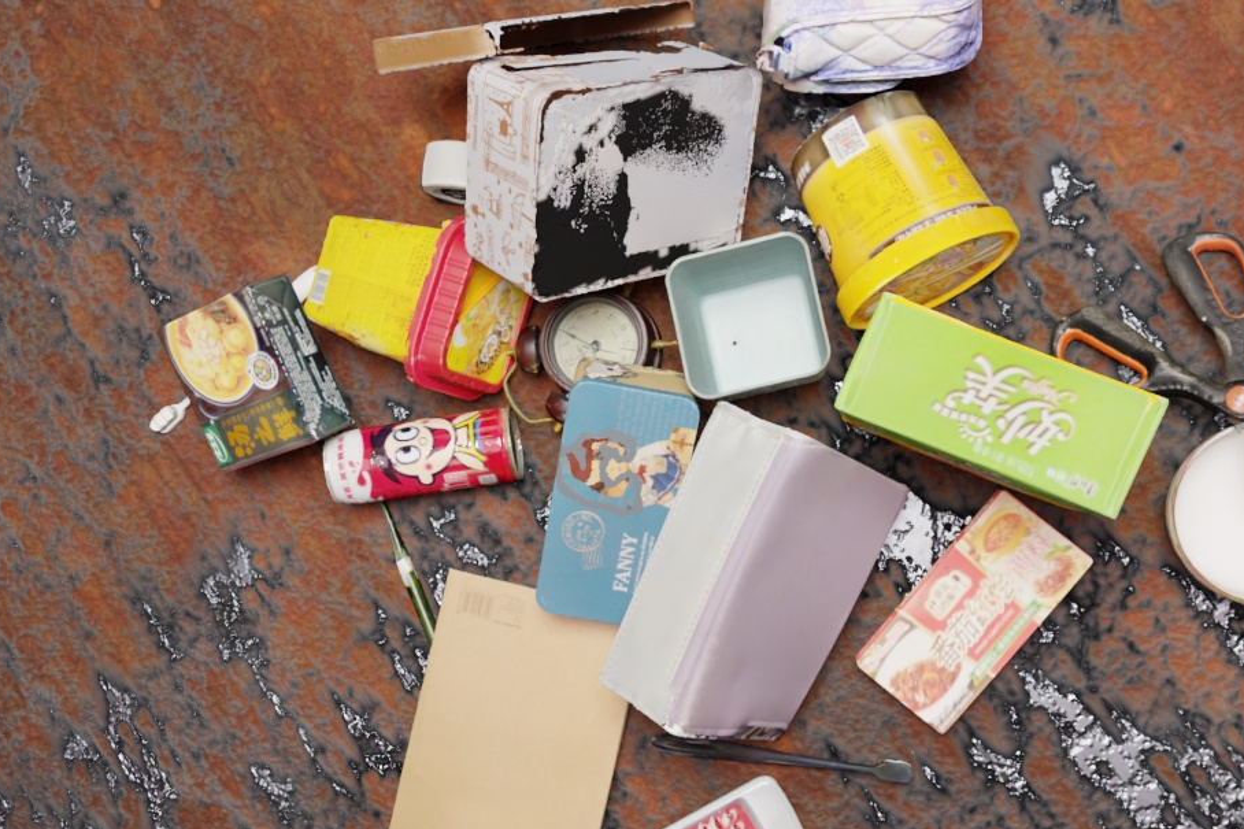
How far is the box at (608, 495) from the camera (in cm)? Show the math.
Edges: (641, 368), (597, 622)
Actual size ≈ 17.3 cm
Size in the image = √((641 − 597)² + (622 − 368)²) = 258 px
Focal length ≈ 1260 px
Depth = focal length × actual size ÷ size in the image = 1260 × 17.3 ÷ 258 = 84.5 cm
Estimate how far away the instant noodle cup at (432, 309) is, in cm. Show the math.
Edges: (318, 259), (522, 329)
Actual size ≈ 14.9 cm
Size in the image = √((522 − 318)² + (329 − 259)²) = 216 px
Depth = focal length × actual size ÷ size in the image = 1260 × 14.9 ÷ 216 = 86.9 cm
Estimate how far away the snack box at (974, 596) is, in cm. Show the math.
Edges: (1047, 524), (897, 700)
Actual size ≈ 15.5 cm
Size in the image = √((1047 − 897)² + (700 − 524)²) = 231 px
Depth = focal length × actual size ÷ size in the image = 1260 × 15.5 ÷ 231 = 84.5 cm
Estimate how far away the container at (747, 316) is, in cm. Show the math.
Edges: (733, 244), (765, 392)
Actual size ≈ 9.9 cm
Size in the image = √((765 − 733)² + (392 − 244)²) = 151 px
Depth = focal length × actual size ÷ size in the image = 1260 × 9.9 ÷ 151 = 82.6 cm
